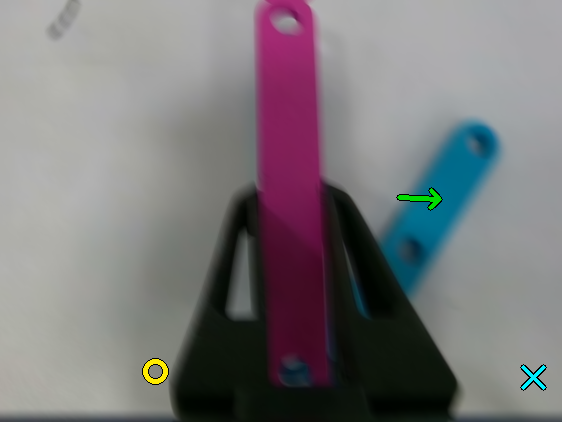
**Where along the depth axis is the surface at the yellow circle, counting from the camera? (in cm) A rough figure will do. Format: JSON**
{"value_cm": 13}

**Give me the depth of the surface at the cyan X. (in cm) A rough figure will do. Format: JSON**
{"value_cm": 15}

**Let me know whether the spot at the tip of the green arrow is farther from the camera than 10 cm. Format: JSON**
{"value": true}

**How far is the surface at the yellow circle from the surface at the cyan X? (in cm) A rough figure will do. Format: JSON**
{"value_cm": 14}

